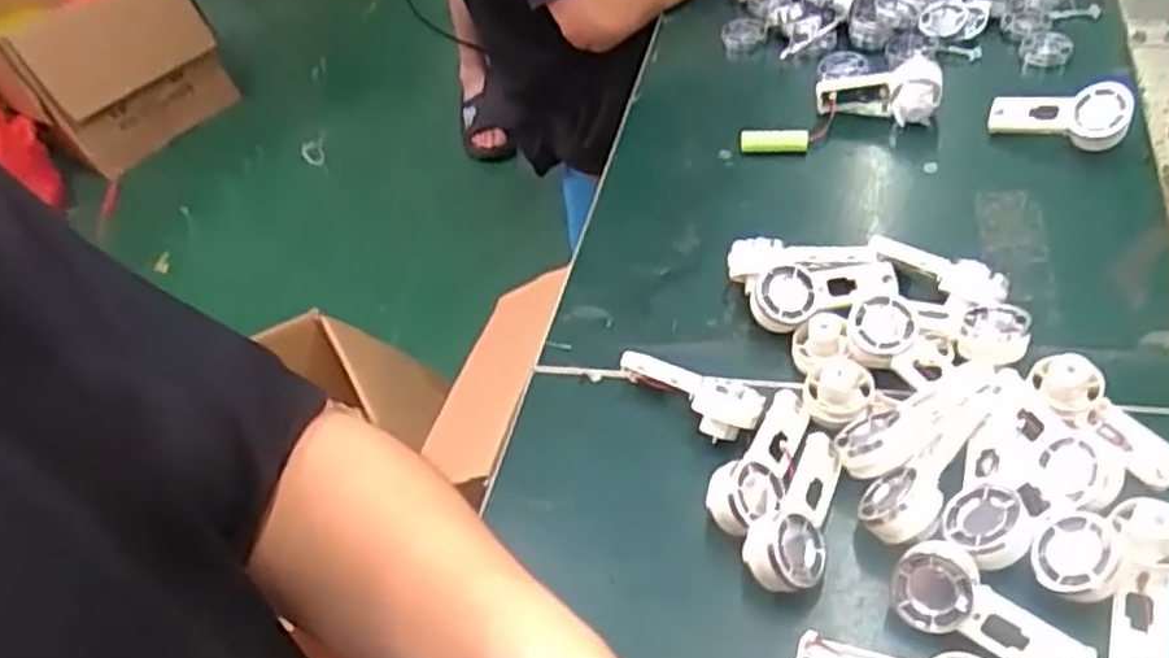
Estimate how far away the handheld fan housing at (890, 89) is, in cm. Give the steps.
Endpoints: (815, 93), (943, 88)
True size ≈ 9.9 cm
Apparent size = √((943 − 815)² + (93 − 88)²) = 128 px
Focal length ≈ 830 px
Depth = focal length × true size ÷ apparent size = 830 × 9.9 ÷ 128 = 64.2 cm
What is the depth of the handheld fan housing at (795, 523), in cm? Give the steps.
Endpoints: (810, 432), (785, 593)
True size ≈ 8.6 cm
Apparent size = √((810 − 785)² + (593 − 432)²) = 163 px
Depth = focal length × true size ÷ apparent size = 830 × 8.6 ÷ 163 = 43.8 cm
